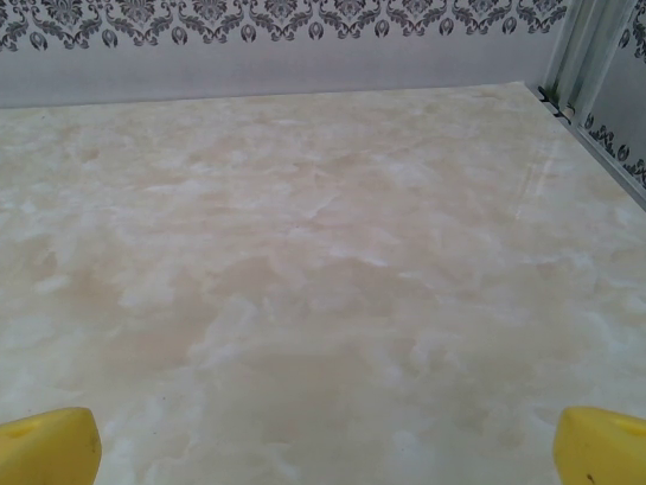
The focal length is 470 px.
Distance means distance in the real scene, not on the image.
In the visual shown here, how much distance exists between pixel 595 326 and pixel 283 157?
21.5 centimetres

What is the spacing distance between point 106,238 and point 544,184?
276mm

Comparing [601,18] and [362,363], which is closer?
[362,363]

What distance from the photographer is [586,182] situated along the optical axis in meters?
0.31

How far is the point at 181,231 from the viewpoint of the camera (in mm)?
266

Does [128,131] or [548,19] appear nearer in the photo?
[128,131]

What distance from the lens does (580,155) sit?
0.34 metres

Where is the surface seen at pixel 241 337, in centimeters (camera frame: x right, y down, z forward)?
(-3.8, 4.4, 21.6)

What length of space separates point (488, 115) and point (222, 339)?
28.8 cm

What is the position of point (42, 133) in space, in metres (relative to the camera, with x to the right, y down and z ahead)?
(-0.205, -0.079, 0.340)

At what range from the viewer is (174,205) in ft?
0.93

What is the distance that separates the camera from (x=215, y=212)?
28.0cm

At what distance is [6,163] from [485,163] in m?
0.33

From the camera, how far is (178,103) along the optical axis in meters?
0.38

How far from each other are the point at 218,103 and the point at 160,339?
0.760 feet

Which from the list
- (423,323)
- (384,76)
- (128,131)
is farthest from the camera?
(384,76)

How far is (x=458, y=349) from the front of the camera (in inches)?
8.40

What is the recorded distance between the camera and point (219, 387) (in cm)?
19.7

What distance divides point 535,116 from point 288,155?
21.0cm

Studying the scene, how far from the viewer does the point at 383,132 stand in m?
0.36

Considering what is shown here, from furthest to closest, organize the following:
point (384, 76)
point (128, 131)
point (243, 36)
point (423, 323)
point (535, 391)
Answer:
point (384, 76) > point (243, 36) > point (128, 131) > point (423, 323) > point (535, 391)

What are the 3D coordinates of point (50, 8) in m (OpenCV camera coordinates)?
(-0.217, -0.186, 0.374)

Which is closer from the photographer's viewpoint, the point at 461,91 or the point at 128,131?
the point at 128,131
